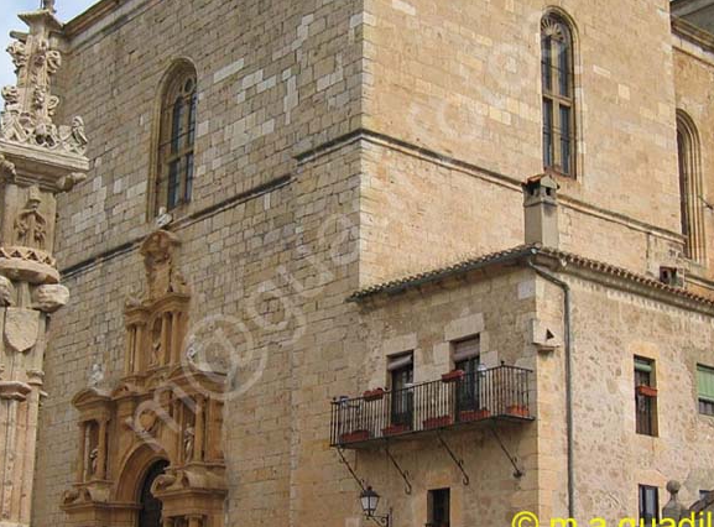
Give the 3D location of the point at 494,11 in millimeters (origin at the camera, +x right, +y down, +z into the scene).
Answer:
(2356, -4319, 23417)

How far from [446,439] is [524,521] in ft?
5.67

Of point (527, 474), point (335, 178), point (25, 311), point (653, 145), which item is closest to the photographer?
point (25, 311)

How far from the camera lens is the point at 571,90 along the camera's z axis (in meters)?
24.6

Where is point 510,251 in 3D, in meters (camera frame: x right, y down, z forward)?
(2.04, -0.16, 18.20)

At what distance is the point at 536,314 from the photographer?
695 inches

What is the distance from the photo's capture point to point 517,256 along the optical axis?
17919 millimetres

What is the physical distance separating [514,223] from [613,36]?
16.1ft

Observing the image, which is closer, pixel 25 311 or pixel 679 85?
pixel 25 311

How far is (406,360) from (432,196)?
11.0ft

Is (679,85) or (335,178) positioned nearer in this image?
(335,178)

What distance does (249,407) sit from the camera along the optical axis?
22.0 m

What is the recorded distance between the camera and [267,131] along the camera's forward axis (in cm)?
2335

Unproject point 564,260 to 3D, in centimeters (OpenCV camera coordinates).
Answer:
(273, -4, 1797)

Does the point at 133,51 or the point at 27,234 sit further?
the point at 133,51

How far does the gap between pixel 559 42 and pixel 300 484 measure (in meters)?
9.59

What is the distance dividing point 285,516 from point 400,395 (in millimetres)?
2999

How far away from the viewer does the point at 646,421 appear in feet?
61.7

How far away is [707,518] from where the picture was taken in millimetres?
15469

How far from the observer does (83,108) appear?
2905cm

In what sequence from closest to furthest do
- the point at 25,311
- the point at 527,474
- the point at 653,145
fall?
the point at 25,311 < the point at 527,474 < the point at 653,145

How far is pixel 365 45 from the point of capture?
21.5 meters

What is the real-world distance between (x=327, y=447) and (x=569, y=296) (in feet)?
14.5
